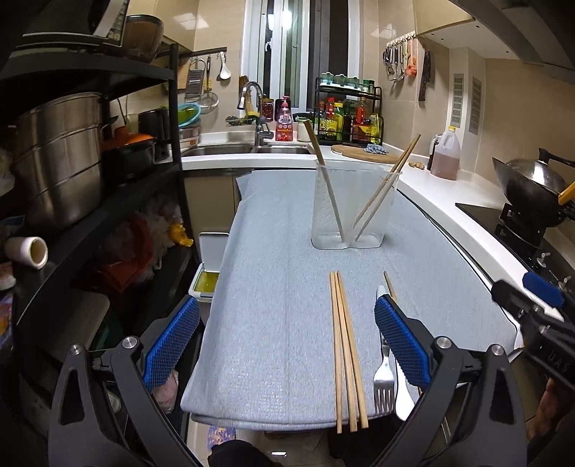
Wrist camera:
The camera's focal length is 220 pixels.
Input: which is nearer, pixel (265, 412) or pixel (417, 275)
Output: Going with pixel (265, 412).
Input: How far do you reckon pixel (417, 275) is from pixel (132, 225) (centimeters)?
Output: Somewhere around 78.6 cm.
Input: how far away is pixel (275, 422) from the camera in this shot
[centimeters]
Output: I'd say 14.9 cm.
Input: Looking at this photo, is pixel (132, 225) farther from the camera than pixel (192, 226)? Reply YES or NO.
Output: NO
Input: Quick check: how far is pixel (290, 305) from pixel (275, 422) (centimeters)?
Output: Around 15.8 cm, point to point.
